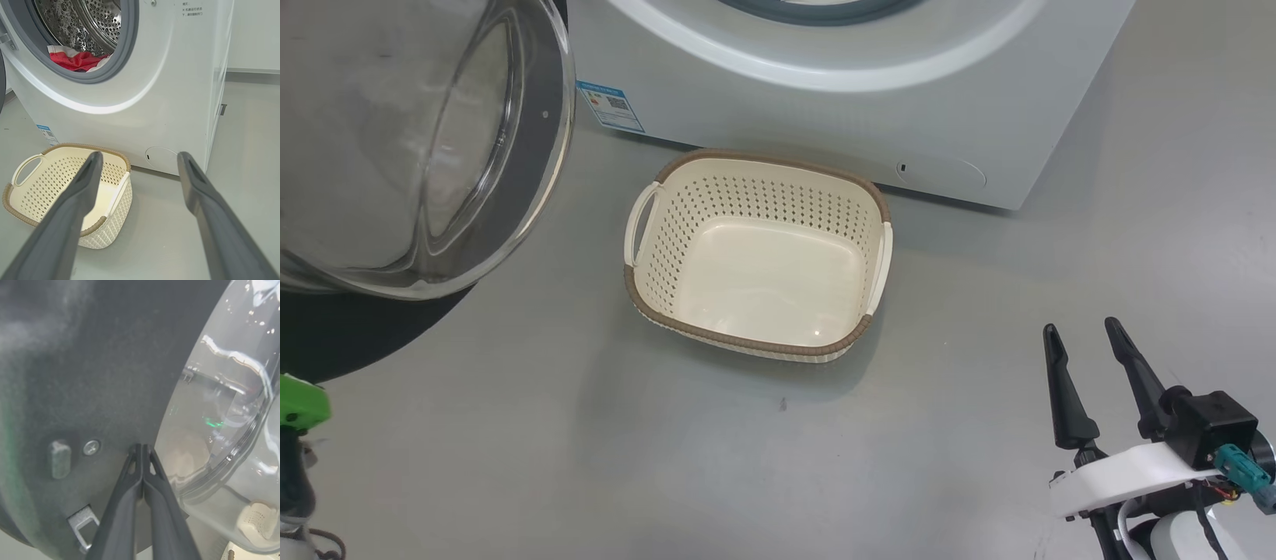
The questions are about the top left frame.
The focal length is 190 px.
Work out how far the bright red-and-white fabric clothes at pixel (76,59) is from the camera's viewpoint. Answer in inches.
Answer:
18 inches
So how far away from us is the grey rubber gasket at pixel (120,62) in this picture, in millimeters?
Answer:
378 millimeters
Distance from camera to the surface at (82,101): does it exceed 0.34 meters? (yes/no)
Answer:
yes
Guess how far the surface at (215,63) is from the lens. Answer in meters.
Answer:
0.32 meters
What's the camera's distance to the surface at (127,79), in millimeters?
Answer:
400 millimeters
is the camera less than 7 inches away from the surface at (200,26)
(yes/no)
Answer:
no
